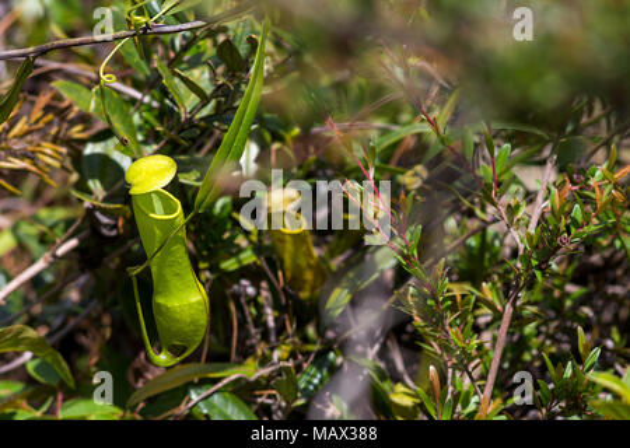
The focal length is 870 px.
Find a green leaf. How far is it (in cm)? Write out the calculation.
Location: (235, 129)
Opposite edges: (200, 210), (268, 20)
Size in the image = sqrt((268 - 200)^2 + (210 - 20)^2) = 202 px
Actual size: about 9.5 cm
Distance = focal length * actual size / size in the image = 870 * 9.5 / 202 = 40.9 cm
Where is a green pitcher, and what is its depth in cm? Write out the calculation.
Location: (167, 262)
Opposite edges: (150, 156), (181, 357)
Size in the image = sqrt((181 - 150)^2 + (357 - 156)^2) = 203 px
Actual size: about 10.1 cm
Distance = focal length * actual size / size in the image = 870 * 10.1 / 203 = 43.3 cm
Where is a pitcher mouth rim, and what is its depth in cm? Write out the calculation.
Location: (163, 216)
Opposite edges: (137, 203), (181, 209)
Size in the image = sqrt((181 - 137)^2 + (209 - 203)^2) = 44 px
Actual size: about 2.1 cm
Distance = focal length * actual size / size in the image = 870 * 2.1 / 44 = 41.5 cm
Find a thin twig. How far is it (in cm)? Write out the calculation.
Location: (499, 350)
Opposite edges: (482, 416), (521, 283)
Size in the image = sqrt((521 - 482)^2 + (416 - 283)^2) = 139 px
Actual size: about 7.4 cm
Distance = focal length * actual size / size in the image = 870 * 7.4 / 139 = 46.3 cm
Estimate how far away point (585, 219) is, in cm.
44.0
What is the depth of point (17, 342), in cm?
48.7
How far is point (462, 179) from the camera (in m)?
0.568
